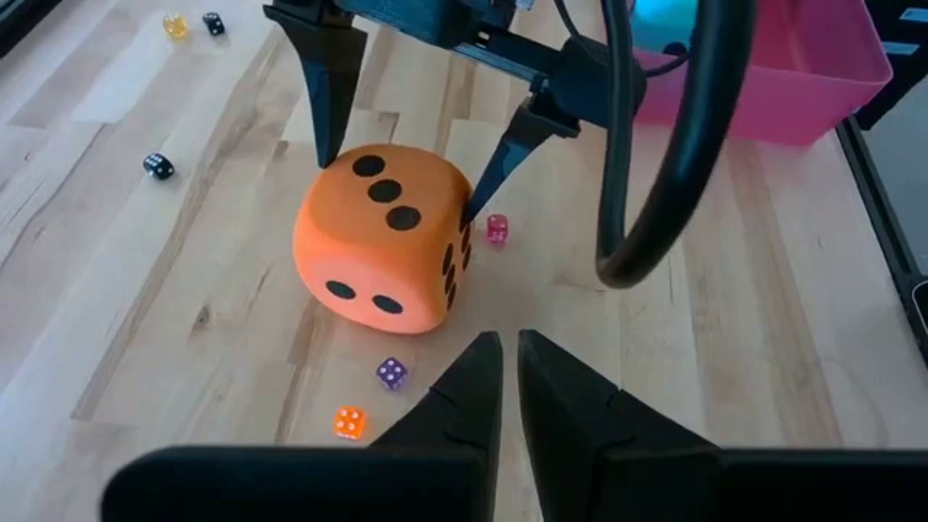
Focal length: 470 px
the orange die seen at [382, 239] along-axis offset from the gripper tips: 12.2 cm
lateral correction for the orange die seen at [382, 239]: left 5.2 cm
